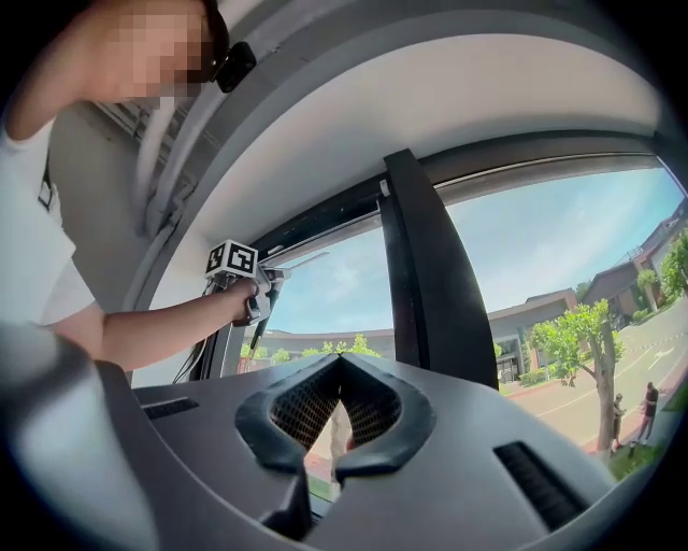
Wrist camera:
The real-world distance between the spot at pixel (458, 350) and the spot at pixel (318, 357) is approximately 6.5 inches.
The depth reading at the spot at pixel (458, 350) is 6.0 inches.
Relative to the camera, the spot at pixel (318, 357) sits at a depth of 3.8 inches.
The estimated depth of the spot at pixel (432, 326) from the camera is 7.2 inches.
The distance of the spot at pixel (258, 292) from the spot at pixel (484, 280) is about 20.3 inches.
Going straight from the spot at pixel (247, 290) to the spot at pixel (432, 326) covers 12.6 inches.
